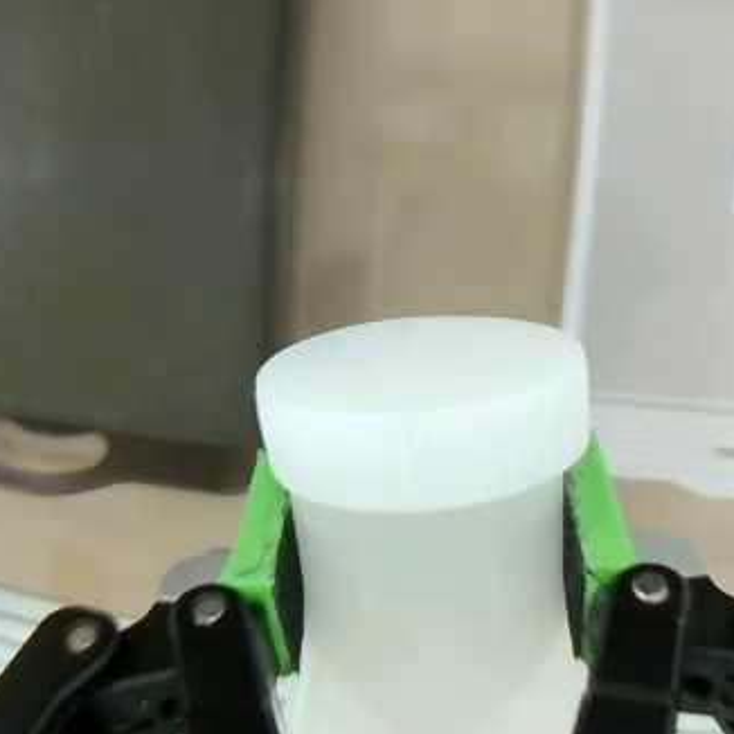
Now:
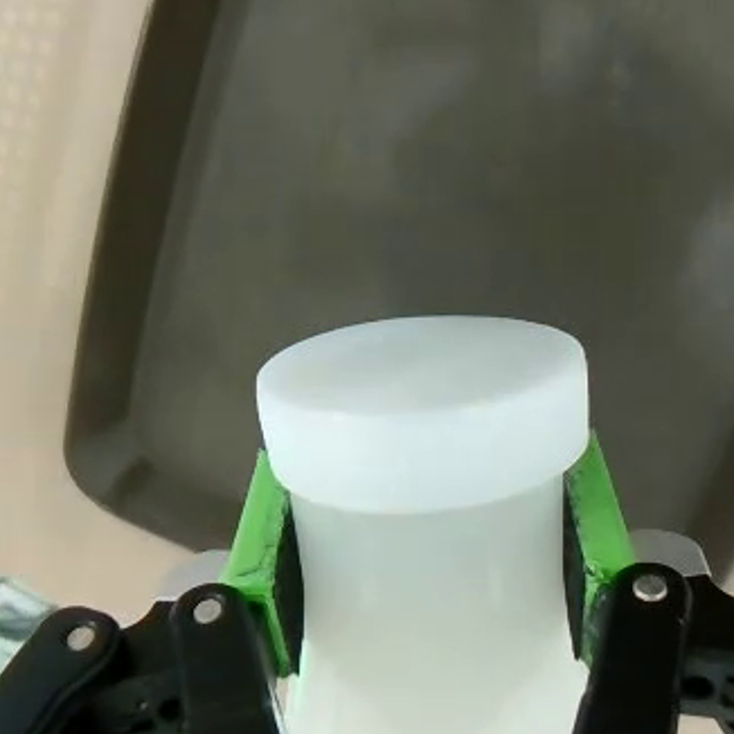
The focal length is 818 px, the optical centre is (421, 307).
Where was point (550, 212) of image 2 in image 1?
[84, 116]
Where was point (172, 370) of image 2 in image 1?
out of view
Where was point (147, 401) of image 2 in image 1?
out of view
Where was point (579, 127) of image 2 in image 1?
[87, 52]
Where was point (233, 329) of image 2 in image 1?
out of view
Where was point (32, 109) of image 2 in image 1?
out of view
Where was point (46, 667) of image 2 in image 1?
on the gripper
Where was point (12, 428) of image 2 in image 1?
out of view
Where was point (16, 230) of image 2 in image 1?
out of view
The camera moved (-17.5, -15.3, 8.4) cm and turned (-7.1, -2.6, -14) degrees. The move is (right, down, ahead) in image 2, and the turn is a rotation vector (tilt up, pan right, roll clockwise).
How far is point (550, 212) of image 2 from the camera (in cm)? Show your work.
Same point in image 1: (84, 116)
Lens distortion: too large to triangulate
Depth by eye ≈ 30.7 cm
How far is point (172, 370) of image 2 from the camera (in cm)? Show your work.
Same point in image 1: out of view, so can't triangulate
Depth by eye ≈ 35.2 cm
